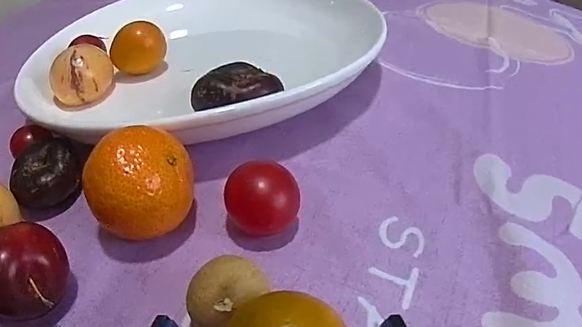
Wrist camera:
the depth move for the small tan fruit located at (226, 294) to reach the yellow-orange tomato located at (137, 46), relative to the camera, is farther
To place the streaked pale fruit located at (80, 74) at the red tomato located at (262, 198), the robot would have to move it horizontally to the right in the image.
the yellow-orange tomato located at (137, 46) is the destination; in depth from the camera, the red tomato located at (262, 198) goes farther
